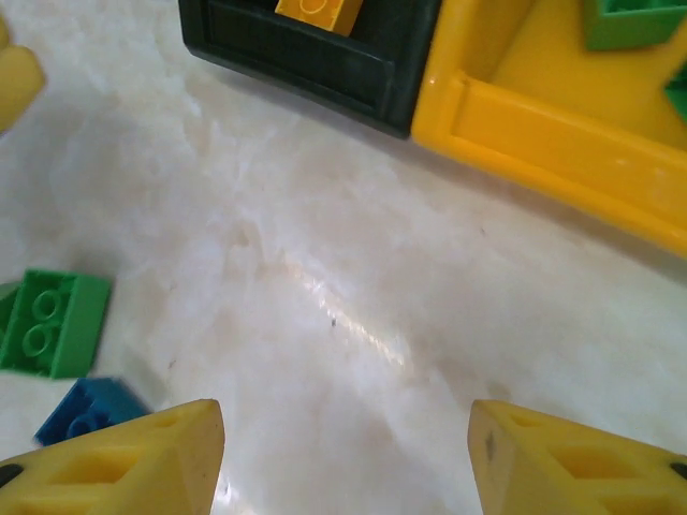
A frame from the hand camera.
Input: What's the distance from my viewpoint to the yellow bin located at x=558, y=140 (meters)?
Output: 0.137 m.
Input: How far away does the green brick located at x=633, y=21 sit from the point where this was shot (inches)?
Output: Roughly 6.4 in.
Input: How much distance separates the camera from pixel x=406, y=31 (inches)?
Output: Depth: 5.6 in.
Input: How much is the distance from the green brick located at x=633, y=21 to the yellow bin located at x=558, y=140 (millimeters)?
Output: Around 72 mm, point to point.
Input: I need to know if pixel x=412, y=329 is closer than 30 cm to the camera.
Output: Yep
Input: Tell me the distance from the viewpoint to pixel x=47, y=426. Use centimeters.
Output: Looks like 17.7 cm.
